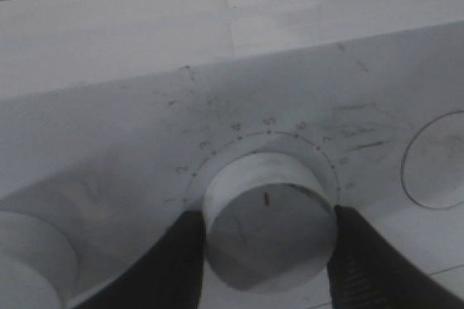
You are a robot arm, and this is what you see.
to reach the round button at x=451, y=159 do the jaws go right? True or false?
true
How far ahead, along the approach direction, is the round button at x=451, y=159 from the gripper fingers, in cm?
Around 2.1 cm forward.
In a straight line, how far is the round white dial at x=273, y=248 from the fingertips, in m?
The gap is 0.011 m.
